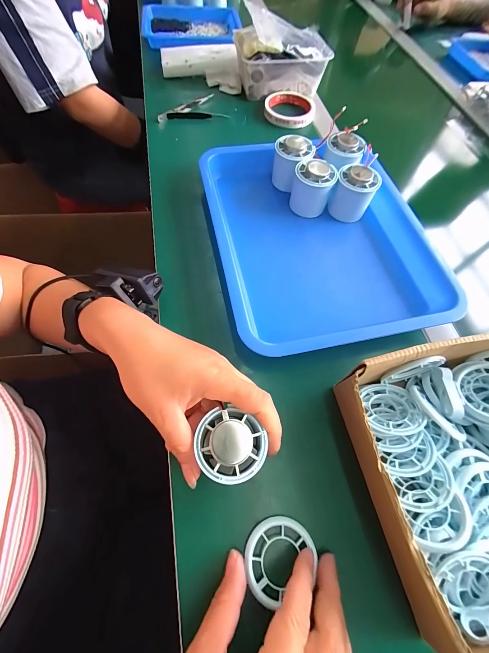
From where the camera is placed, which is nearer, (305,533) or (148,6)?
(305,533)

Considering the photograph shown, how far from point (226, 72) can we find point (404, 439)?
67.8cm

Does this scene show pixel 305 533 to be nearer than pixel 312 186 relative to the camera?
Yes

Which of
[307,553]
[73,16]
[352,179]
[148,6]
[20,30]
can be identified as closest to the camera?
[307,553]

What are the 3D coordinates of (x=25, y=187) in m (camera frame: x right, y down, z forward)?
(-0.754, -0.477, 0.921)

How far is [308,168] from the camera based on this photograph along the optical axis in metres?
0.340

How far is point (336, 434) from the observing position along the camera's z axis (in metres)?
0.270

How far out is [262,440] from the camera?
0.208m

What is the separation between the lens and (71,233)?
0.758 m

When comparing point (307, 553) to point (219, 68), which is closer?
point (307, 553)

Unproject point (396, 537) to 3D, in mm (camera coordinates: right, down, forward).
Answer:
(101, 140, 179)

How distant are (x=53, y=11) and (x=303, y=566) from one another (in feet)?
2.590

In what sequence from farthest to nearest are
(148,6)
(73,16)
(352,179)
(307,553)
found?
(148,6)
(73,16)
(352,179)
(307,553)

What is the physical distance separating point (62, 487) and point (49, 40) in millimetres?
669

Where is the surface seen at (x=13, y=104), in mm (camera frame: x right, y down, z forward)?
(-519, -496, 601)

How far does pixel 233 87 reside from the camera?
0.519 metres

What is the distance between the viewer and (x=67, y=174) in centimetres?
75.8

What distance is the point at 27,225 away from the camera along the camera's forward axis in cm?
72.5

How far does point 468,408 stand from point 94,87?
75.1cm

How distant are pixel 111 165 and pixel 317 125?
538 mm

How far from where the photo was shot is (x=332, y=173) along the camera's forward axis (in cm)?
34.6

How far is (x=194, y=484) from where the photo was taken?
0.676ft

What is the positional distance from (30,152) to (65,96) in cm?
35.4
